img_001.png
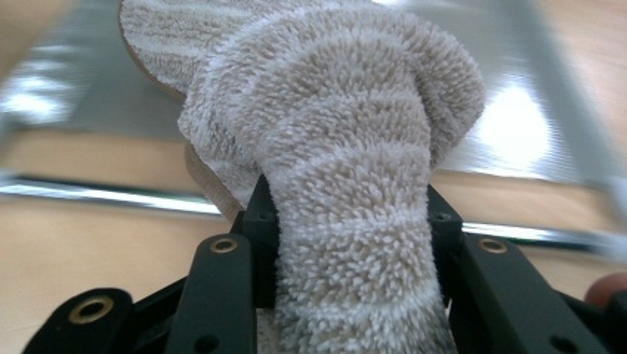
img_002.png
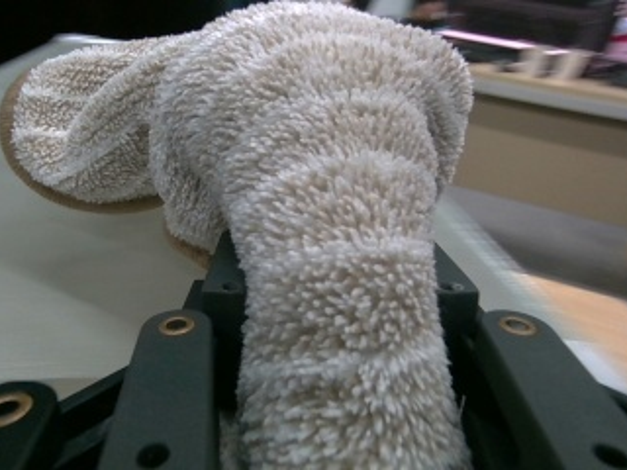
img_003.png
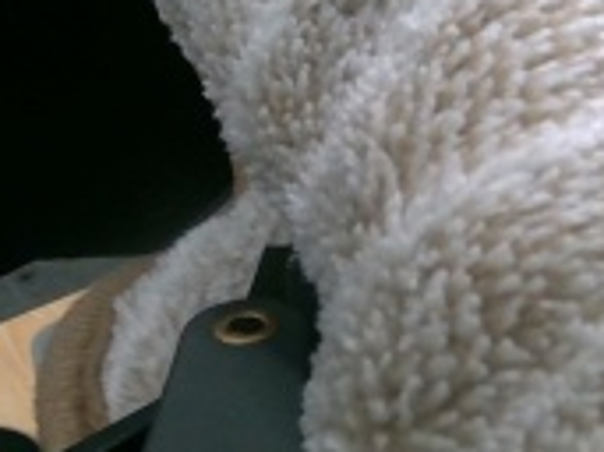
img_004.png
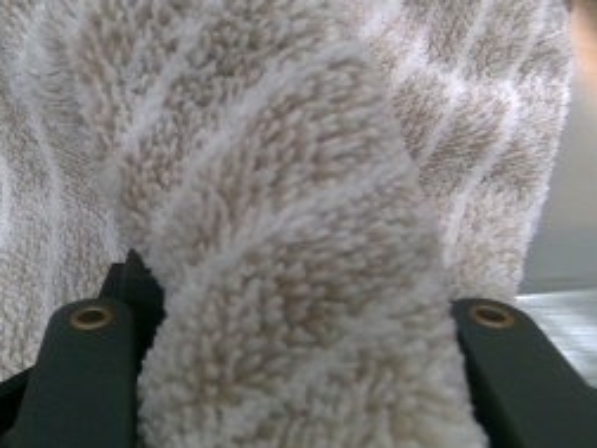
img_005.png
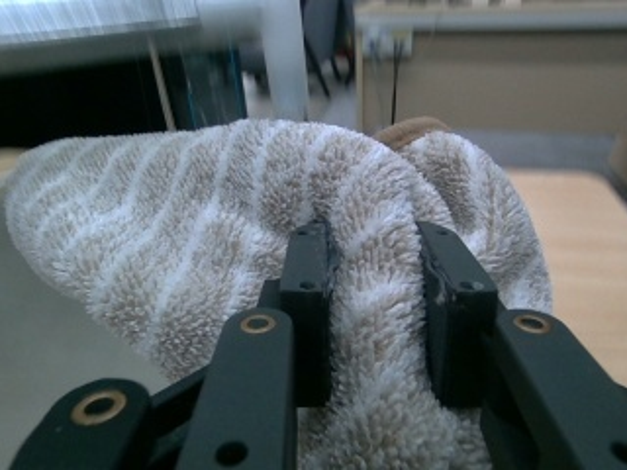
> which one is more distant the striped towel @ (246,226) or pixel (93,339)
pixel (93,339)
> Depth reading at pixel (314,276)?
3.2 inches
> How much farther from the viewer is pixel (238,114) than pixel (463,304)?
75.3 inches
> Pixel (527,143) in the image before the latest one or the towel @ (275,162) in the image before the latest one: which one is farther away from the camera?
pixel (527,143) in the image before the latest one
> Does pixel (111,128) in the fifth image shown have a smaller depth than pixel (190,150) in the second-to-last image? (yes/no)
no
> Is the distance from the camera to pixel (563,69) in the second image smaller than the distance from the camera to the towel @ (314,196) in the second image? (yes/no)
no
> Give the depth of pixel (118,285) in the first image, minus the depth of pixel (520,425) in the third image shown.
1.8 inches
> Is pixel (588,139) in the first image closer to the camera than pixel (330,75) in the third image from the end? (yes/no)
no
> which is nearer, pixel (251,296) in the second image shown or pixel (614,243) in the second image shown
pixel (251,296) in the second image shown
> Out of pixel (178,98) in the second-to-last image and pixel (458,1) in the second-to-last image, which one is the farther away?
pixel (458,1) in the second-to-last image
